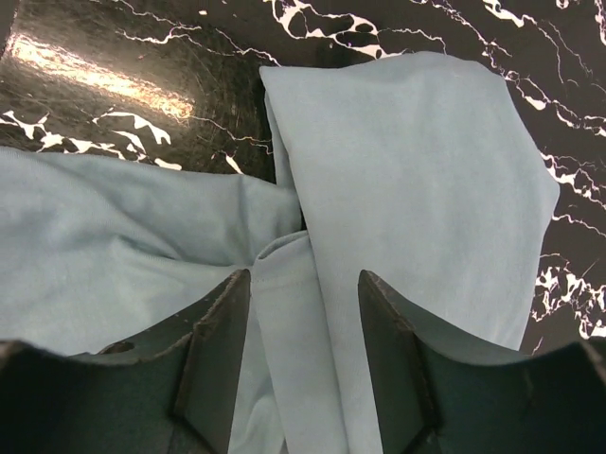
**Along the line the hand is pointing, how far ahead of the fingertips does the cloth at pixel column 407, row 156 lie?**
~0.086 metres

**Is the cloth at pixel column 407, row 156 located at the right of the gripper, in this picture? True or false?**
true

